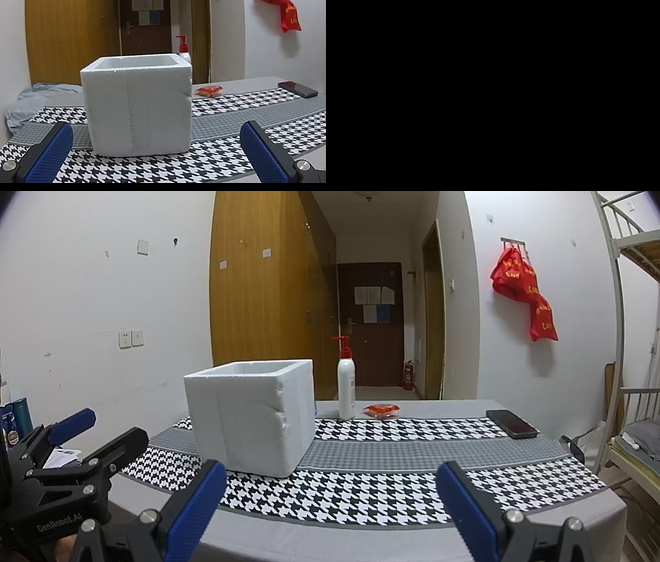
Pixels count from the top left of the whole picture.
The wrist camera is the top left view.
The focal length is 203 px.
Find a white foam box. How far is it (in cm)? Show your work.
Pixel: (138, 107)
Edge pixels: (85, 108), (191, 103)
Size in the image = sqrt((191 - 85)^2 + (108 - 103)^2) = 106 px
True size: about 17.6 cm
Distance from the camera = focal length * true size / size in the image = 203 * 17.6 / 106 = 33.7 cm
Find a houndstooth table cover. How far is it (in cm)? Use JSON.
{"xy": [220, 166], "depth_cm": 29.2}
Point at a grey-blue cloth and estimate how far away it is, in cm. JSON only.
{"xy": [36, 101], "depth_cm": 127.8}
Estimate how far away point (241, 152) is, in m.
0.321
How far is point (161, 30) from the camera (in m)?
4.138
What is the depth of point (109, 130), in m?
0.323
